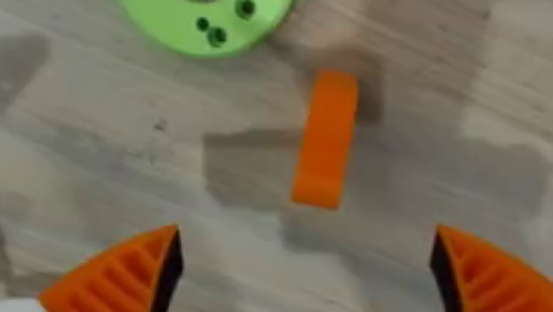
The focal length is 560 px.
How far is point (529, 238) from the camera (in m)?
0.320
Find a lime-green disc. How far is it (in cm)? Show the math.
Location: (209, 29)
Endpoints: (123, 6), (291, 6)
Apparent size = 291 − 123 = 168 px
True size ≈ 8.1 cm
Depth = focal length × true size / apparent size = 560 × 8.1 / 168 = 27.0 cm
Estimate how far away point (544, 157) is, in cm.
30.0
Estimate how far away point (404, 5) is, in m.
0.276
